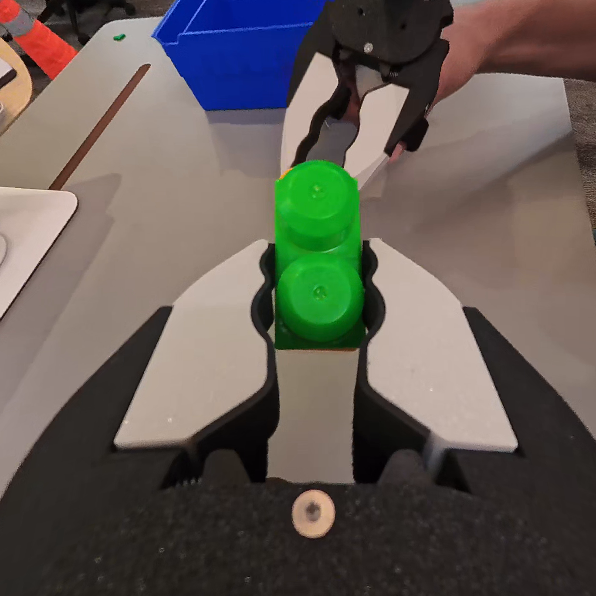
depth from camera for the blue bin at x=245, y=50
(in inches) 14.3 inches
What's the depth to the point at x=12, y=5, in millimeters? 1364 millimeters
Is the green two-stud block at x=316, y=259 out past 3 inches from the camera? yes
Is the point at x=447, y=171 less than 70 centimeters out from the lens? yes
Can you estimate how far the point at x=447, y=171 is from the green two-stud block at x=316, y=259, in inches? 11.8 inches
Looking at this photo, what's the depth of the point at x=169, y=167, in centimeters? 42.7 centimeters
